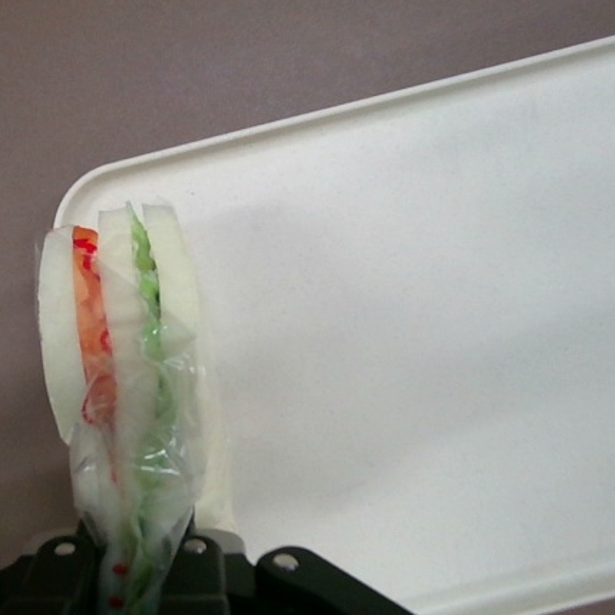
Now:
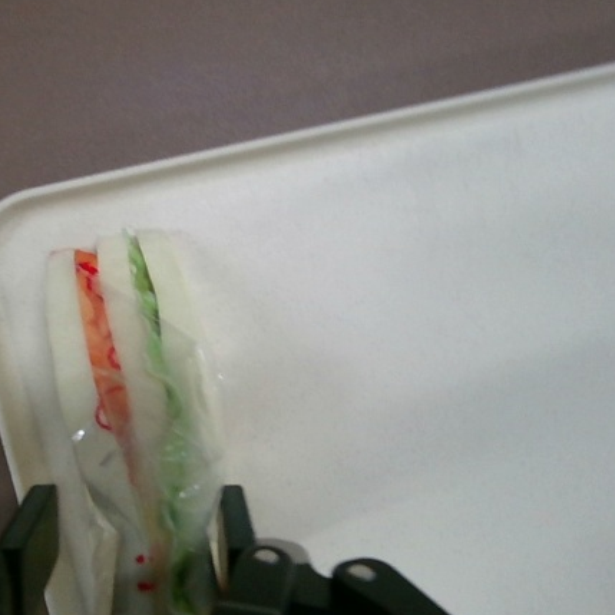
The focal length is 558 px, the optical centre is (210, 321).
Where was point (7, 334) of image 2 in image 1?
hidden
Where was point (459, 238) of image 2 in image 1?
[481, 196]
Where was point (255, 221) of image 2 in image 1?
[301, 186]
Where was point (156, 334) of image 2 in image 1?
moved
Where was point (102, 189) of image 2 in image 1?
[168, 162]
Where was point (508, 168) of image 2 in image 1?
[525, 132]
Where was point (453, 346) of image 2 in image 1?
[476, 291]
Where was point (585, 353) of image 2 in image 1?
[595, 296]
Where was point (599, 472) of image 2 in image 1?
[607, 401]
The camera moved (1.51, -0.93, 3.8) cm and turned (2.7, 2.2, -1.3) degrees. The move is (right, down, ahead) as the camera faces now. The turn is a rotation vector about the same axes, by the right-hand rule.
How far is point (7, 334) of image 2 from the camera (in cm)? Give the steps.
In image 1: hidden, so can't triangulate
Depth by eye ≈ 22.1 cm
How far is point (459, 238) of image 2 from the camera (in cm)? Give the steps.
In image 1: (481, 196)
Lens distortion: small
With the camera's turn undone = (481, 196) rotated by (-2.7, -2.2, 1.3) degrees = (455, 231)
Disparity in y = 231 - 238 = -7 px, too small to triangulate
Depth by eye ≈ 23.4 cm
